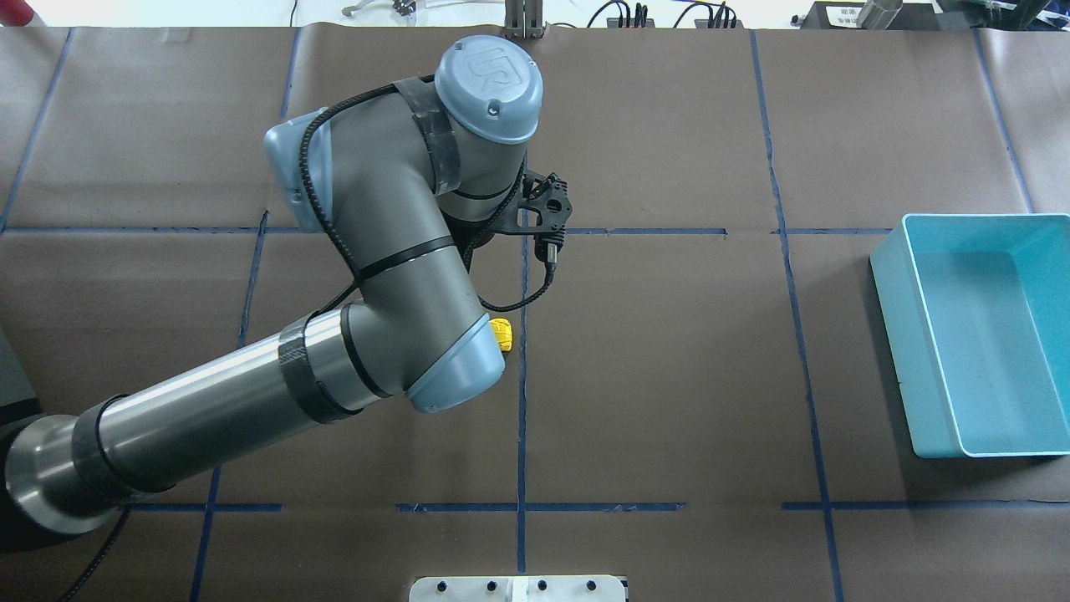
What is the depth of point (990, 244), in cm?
88.2
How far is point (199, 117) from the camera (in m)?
0.971
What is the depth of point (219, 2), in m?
1.199
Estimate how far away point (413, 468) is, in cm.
76.9
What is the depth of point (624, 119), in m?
0.975
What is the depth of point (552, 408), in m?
0.799
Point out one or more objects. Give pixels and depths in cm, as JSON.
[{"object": "black cables on power strip", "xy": [726, 18], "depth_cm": 113.0}, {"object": "red object at corner", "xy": [12, 12], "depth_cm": 114.1}, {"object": "teal plastic bin", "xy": [975, 307], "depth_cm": 85.3}]
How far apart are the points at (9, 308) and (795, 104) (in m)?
1.249
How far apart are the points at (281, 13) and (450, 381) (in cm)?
111.7
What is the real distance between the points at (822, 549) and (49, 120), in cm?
132.9
